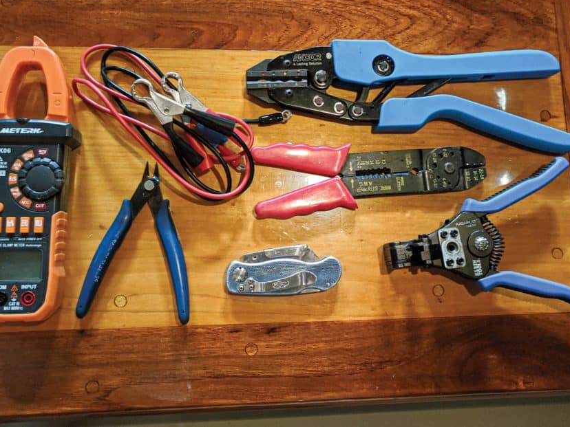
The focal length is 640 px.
Now find how far the red plastic handle grip at pixel [307, 200] is from the multimeter rotary dial at pixel [40, 179]. A rough figure will do. Tell me briefly. -> About 20 centimeters, straight-line.
distance camera the wire stripper with red handle at pixel [365, 174]
A rough figure will do. Tell me briefly. -> About 52 centimeters from the camera.
depth from camera for the multimeter rotary dial at pixel [40, 179]
A rough figure will do. Tell me briefly. -> 48 centimeters, roughly.
Give the depth of the orange and black multimeter at pixel [23, 190] relative to the camera. A rough figure will do. Tell me briefly. -> Around 47 centimeters.
What's the depth of the red plastic handle grip at pixel [307, 200] in this frame? A rough figure will do. Tell me briefly. -> That's 51 centimeters.
How far is pixel [148, 276] from me, looking through this camera? A rough figure will do. Tell me briefly. -> Roughly 49 centimeters.
the depth at pixel [140, 241]? A rough figure will do. Tell me briefly. -> The camera is 50 centimeters from pixel [140, 241].
